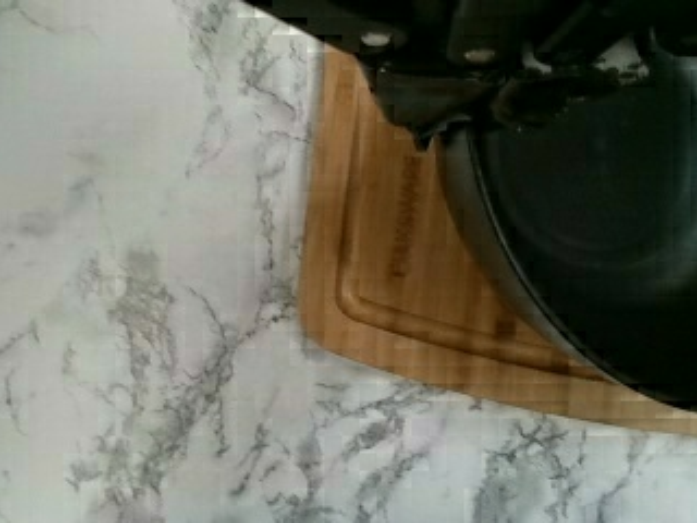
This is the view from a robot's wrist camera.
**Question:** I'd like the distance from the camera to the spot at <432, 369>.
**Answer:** It's about 10 in away.

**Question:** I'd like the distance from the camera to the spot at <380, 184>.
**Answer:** It's about 11 in away.

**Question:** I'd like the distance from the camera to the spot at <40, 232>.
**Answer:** It's about 12 in away.

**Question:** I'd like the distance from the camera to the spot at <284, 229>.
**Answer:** It's about 11 in away.

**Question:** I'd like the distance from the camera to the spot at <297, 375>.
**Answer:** It's about 11 in away.

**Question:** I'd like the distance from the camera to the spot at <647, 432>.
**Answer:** It's about 11 in away.

